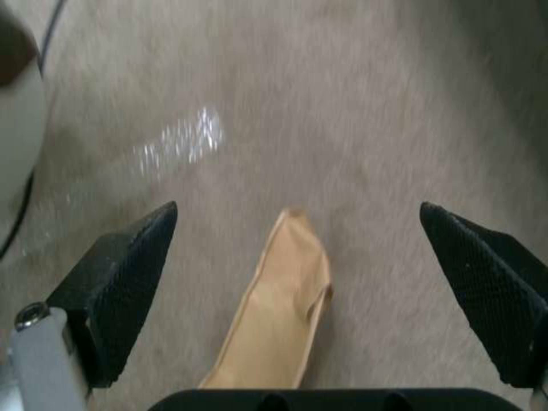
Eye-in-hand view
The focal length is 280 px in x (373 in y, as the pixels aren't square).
In this image, the depth of the spot at pixel (71,24) is roughly 554 mm.
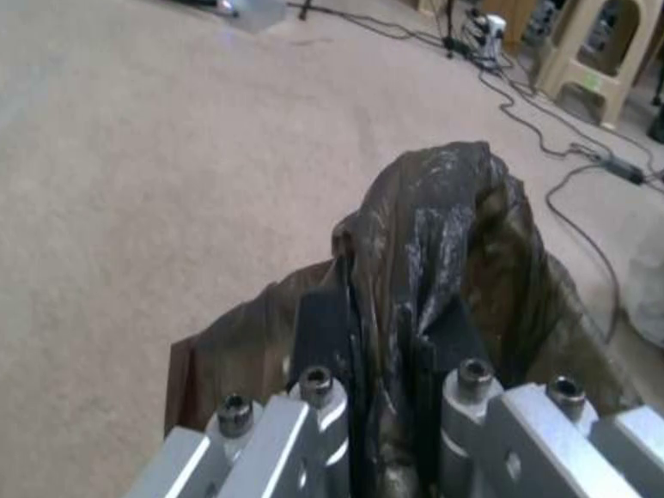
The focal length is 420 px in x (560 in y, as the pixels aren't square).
In this image, the depth of the spot at pixel (171,146) is roughly 817 mm.
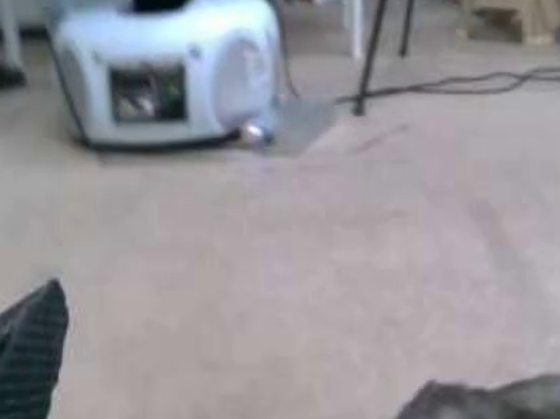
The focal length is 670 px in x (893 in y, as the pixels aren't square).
In this image, the depth of the spot at pixel (246,291) is roughly 978 mm.
